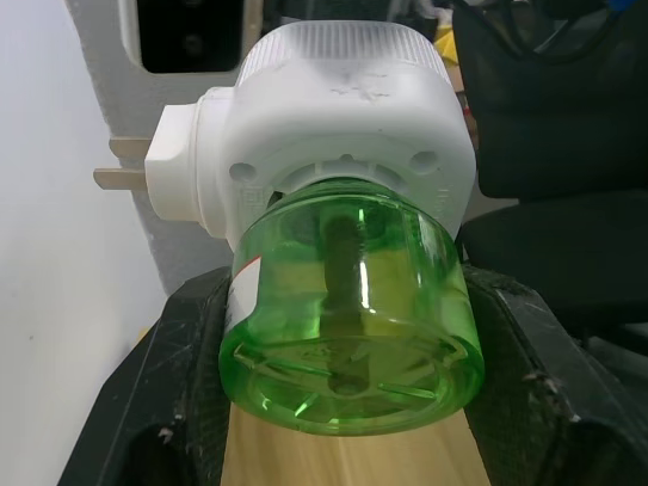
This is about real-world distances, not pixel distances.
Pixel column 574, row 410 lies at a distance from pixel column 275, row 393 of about 4.3cm.
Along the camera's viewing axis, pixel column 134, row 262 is 50.9cm out.
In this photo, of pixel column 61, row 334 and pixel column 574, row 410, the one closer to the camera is pixel column 574, row 410.
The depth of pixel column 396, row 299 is 6.7cm.
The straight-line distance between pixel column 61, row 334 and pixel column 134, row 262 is 17.2cm.
